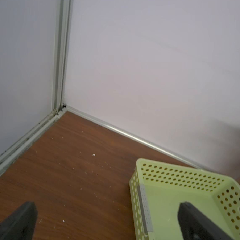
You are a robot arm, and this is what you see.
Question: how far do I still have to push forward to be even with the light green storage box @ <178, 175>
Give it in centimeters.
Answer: 22.6 centimeters

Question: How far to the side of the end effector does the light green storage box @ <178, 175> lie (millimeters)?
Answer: 196 millimeters to the right

